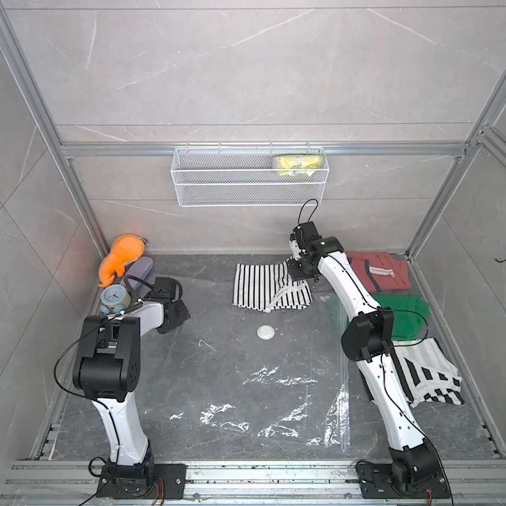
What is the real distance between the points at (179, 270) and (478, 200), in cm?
98.4
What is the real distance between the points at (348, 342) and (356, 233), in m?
0.593
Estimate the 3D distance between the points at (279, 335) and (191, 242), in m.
0.508
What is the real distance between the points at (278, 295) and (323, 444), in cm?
45.3
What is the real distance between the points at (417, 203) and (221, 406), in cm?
93.3
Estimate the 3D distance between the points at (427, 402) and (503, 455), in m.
0.219
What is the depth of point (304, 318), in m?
1.042
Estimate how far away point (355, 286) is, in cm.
73.5
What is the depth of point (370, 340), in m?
0.723
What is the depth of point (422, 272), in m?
1.237
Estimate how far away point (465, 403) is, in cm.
86.4
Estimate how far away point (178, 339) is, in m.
0.998
